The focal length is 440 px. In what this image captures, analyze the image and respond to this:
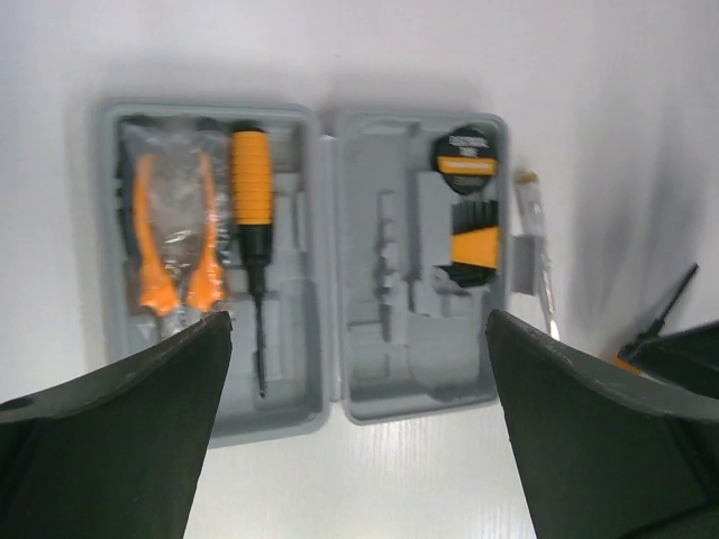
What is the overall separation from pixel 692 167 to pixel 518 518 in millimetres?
334

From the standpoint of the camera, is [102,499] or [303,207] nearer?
[102,499]

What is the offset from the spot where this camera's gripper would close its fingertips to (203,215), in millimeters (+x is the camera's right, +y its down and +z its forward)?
(-88, -40, 94)

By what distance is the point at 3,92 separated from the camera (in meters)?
0.237

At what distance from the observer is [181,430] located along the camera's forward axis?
0.347 feet

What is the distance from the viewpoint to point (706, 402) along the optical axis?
7.2 cm

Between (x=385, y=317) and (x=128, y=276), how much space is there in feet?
0.511

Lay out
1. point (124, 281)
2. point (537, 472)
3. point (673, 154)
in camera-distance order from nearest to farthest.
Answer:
point (537, 472)
point (124, 281)
point (673, 154)

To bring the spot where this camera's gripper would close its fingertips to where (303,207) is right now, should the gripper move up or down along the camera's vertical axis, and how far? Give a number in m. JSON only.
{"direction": "up", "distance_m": 0.047}

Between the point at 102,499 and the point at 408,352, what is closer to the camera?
the point at 102,499

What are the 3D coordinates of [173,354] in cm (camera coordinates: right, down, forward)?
(-4.6, 2.4, 10.3)

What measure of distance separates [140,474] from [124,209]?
0.598 feet

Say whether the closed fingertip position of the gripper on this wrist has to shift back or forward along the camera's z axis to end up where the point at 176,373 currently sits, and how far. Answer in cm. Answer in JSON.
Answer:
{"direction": "back", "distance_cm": 4.6}

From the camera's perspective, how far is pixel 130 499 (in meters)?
0.083

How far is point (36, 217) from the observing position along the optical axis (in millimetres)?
242

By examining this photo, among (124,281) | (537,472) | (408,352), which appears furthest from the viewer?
(408,352)

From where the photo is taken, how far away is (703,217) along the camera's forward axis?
0.381 meters

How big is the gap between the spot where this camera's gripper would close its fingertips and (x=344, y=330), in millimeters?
129

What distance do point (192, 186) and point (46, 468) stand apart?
19.7 centimetres

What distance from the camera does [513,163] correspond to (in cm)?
32.4

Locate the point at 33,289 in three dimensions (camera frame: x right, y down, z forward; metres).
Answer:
(-0.188, 0.021, 0.242)

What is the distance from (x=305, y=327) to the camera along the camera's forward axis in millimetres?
273

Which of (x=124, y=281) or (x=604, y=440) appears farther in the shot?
(x=124, y=281)

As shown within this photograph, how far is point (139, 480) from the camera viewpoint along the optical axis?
0.086 meters

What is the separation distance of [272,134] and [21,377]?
7.91 inches

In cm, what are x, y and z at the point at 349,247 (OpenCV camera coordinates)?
(-0.8, -0.5, 27.7)

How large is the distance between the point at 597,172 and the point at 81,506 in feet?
1.254
